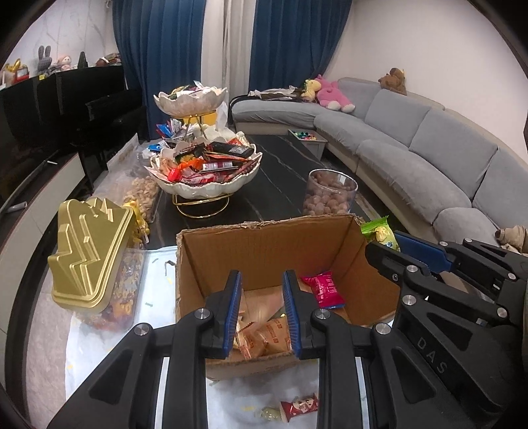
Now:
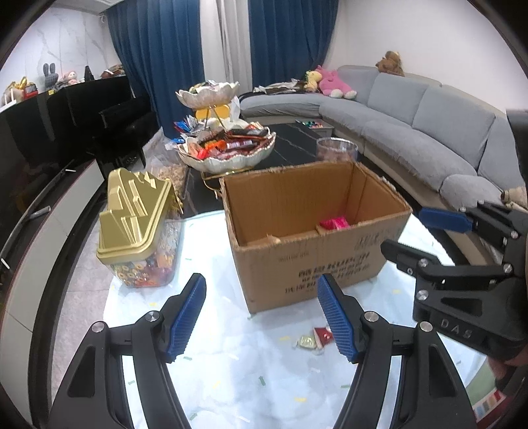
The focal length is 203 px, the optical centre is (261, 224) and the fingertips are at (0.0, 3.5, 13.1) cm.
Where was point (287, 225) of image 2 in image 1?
[261, 280]
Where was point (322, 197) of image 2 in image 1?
[307, 252]
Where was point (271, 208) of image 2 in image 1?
[243, 264]
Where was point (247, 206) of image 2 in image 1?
[213, 262]
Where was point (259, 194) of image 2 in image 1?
[227, 251]
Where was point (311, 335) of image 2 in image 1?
[277, 409]
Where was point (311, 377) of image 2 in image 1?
out of view
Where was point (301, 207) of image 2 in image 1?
[279, 263]
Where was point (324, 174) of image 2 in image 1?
[313, 229]
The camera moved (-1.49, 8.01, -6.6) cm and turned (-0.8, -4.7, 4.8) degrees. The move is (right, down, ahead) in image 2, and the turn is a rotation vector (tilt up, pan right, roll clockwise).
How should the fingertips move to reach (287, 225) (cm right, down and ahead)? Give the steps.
Same point in image 1: (261, 280)
Lens distortion: small
Without the rotation = (261, 280) rotated by (0.8, 4.7, -4.8) degrees = (282, 276)
Disparity in y = 276 - 225 = 51 px
Pixels from centre = 276 - 224 = 52 px
Depth = (focal length × move down - pixels from centre × move ahead) / disparity = (203 × 8.01 - 52 × (-6.6)) / 51 = (1626.03 - (-343.2)) / 51 = 1969.23 / 51 = 38.6 cm
Right of the camera = (x - centre x) × depth / focal length = (287 - 261) × 38.6 / 203 = 4.9 cm
Down from the camera = (y - centre y) × depth / focal length = (225 - 224) × 38.6 / 203 = 0.2 cm
From the fingertips = (right, down, depth) - fingertips = (4.9, 0.2, 38.6) - (0.0, 3.5, 13.1) = (4.9, -3.3, 25.5) cm
Is that point where the fingertips would close? no
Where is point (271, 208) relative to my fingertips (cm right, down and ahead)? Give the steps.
Same point in image 1: (243, 264)
Lens distortion: small
Without the rotation = (243, 264) rotated by (0.8, 4.7, -4.8) degrees = (263, 262)
Disparity in y = 262 - 208 = 54 px
Pixels from centre = 262 - 224 = 38 px
Depth = (focal length × move down - pixels from centre × move ahead) / disparity = (203 × 8.01 - 38 × (-6.6)) / 54 = (1626.03 - (-250.8)) / 54 = 1876.83 / 54 = 34.8 cm
Right of the camera = (x - centre x) × depth / focal length = (271 - 261) × 34.8 / 203 = 1.7 cm
Down from the camera = (y - centre y) × depth / focal length = (208 - 224) × 34.8 / 203 = -2.7 cm
From the fingertips = (right, down, depth) - fingertips = (1.7, -2.7, 34.8) - (0.0, 3.5, 13.1) = (1.7, -6.2, 21.7) cm
Is that point where the fingertips would close? no
